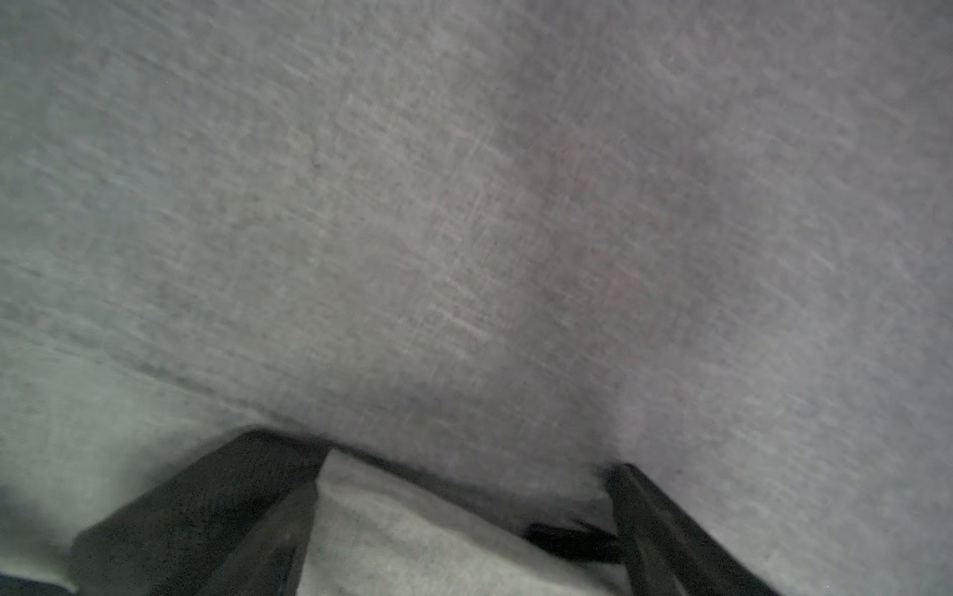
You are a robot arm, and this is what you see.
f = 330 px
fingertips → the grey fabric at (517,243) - 65 millimetres
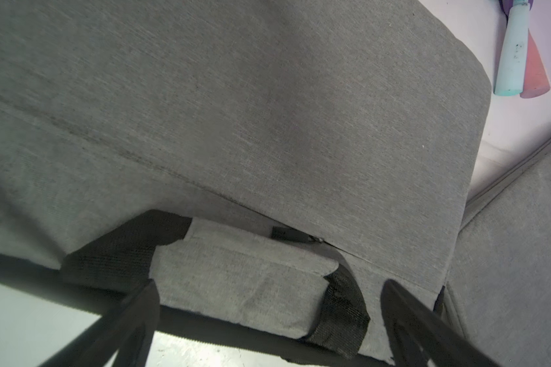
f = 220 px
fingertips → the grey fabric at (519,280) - 327 millimetres
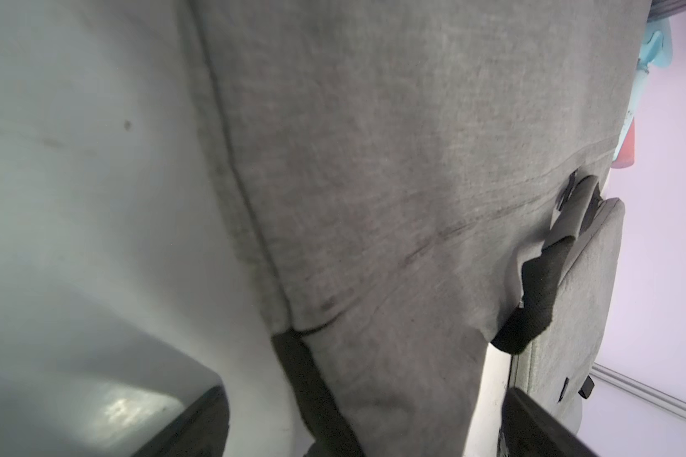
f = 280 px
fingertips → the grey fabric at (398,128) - 84 millimetres
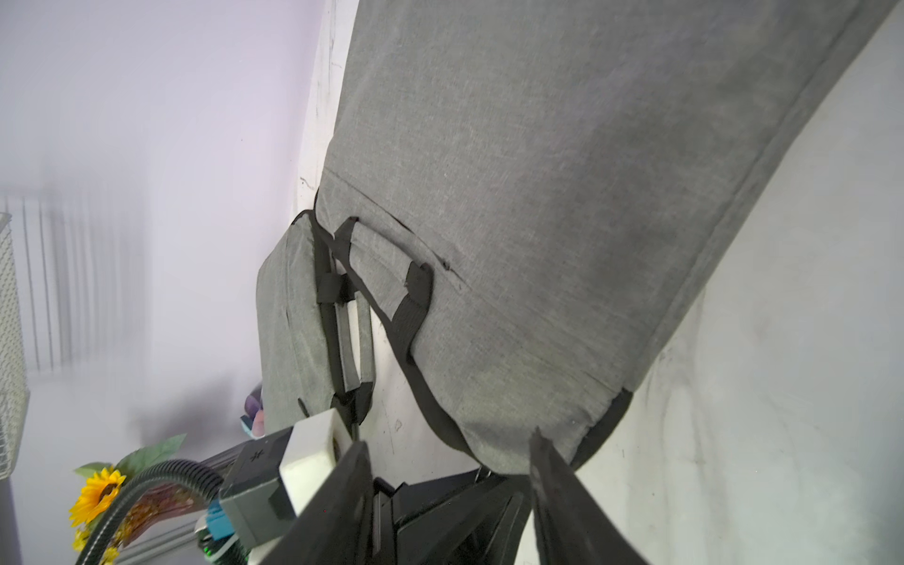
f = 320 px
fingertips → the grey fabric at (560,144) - 145 millimetres
